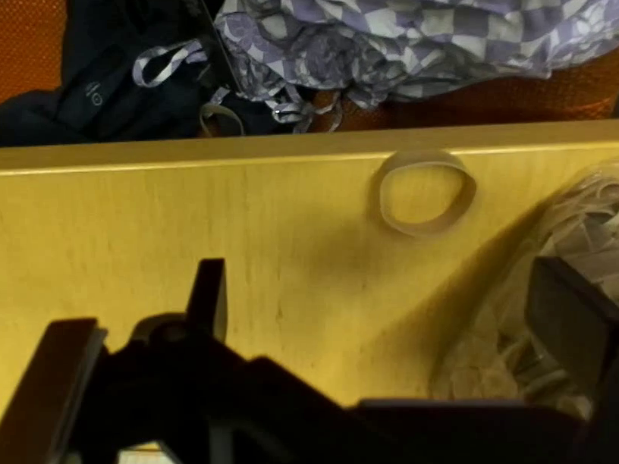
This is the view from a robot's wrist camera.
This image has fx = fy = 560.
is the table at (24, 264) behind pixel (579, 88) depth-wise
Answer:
no
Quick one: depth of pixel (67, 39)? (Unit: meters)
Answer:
around 0.471 m
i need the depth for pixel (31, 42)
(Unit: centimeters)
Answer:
around 49.3 cm
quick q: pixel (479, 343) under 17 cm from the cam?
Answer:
no
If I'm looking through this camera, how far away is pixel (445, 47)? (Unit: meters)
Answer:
around 0.268 m
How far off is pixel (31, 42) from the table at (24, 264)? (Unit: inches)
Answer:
around 12.6 in
